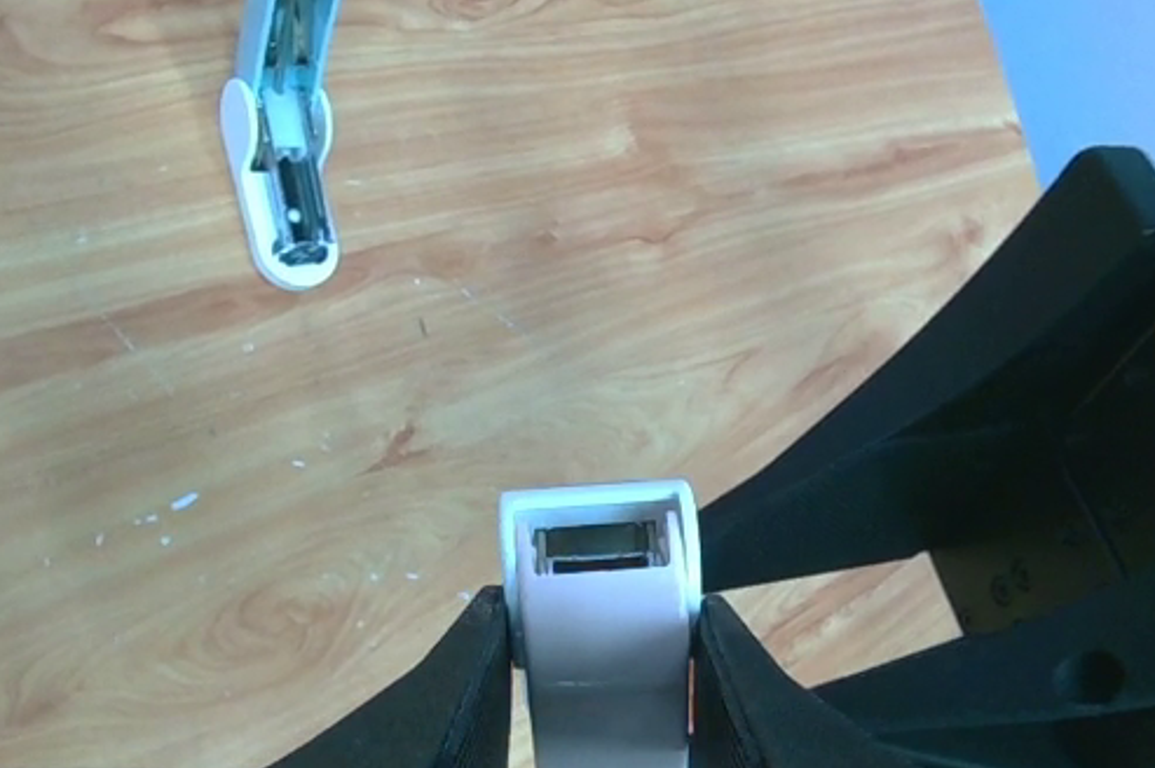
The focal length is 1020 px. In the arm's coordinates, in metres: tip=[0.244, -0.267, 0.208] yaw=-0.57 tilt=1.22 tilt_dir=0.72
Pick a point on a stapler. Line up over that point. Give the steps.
Stapler: pixel (605, 720)
Where the gripper would land: (208, 668)
Error right in the image ≈ -0.004 m
Error up in the image ≈ -0.016 m
Image right, in the arm's axes = (cos(yaw), sin(yaw)) = (cos(-0.57), sin(-0.57)) = (0.842, -0.540)
Image up, in the arm's axes = (-sin(yaw), cos(yaw)) = (0.540, 0.842)
Move = error right × image right + error up × image up = -0.004 × (0.842, -0.540) + (-0.016) × (0.540, 0.842) = (-0.012, -0.011) m
New position = tip + move = (0.244, -0.267) + (-0.012, -0.011) = (0.232, -0.278) m
Length of the move = √((-0.012)² + (-0.011)²) = 0.016 m
Lined up before the move (within 0.02 m)? 0.016 < 0.02, so yes
